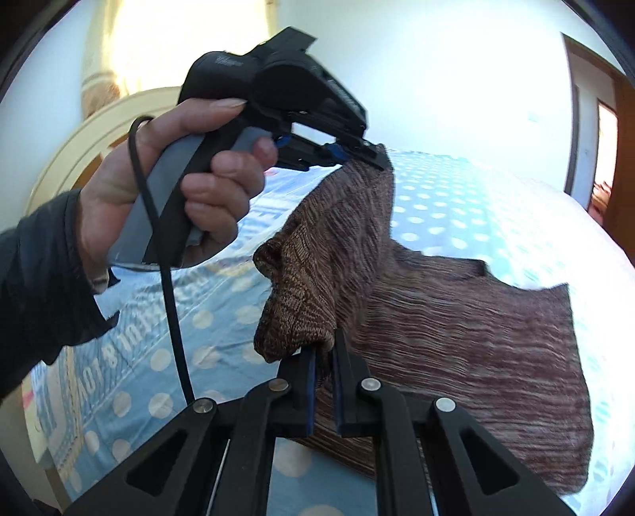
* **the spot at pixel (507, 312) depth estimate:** 19.7 cm
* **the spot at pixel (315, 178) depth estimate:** 66.8 cm
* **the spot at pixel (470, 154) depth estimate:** 149.7 cm
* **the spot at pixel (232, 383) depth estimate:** 18.5 cm
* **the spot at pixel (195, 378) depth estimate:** 18.7 cm
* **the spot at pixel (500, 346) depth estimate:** 17.0 cm
